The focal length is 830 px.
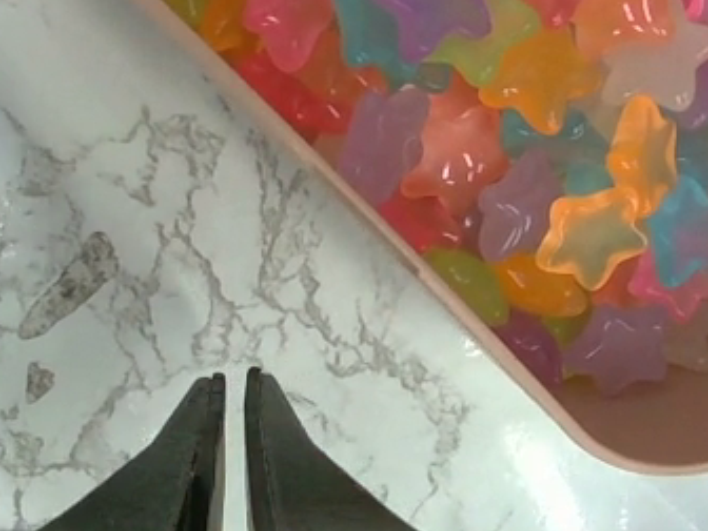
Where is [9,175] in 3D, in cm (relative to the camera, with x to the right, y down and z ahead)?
(-6.4, -1.7, 14.7)

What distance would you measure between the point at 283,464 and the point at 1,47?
92 mm

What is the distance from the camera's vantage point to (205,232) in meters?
0.162

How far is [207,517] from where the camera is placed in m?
0.082

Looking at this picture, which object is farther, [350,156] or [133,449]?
[133,449]

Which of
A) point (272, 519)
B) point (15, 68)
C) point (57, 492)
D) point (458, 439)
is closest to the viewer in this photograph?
point (272, 519)

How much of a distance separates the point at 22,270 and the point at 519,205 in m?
0.095

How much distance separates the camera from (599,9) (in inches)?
5.93

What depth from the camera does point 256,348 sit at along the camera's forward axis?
0.174 m

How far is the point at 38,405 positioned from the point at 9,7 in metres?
0.078

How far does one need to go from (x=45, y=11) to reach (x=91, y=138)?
0.077 ft

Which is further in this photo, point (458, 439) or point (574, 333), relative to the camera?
point (458, 439)

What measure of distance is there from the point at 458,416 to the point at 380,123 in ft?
0.261

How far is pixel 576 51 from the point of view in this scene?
152 millimetres

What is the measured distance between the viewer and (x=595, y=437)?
0.156 metres

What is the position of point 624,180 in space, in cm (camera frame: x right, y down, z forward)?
(4.9, -1.6, 16.0)

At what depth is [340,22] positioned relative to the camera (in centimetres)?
13.6

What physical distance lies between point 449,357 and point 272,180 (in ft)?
0.192

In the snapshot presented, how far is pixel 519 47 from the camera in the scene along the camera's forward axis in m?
0.148

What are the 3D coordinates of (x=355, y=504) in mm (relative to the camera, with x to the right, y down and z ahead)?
(0, 25, 88)

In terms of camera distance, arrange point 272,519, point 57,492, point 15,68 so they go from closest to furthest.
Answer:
1. point 272,519
2. point 15,68
3. point 57,492

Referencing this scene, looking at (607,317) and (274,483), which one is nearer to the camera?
(274,483)

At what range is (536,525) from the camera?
213mm
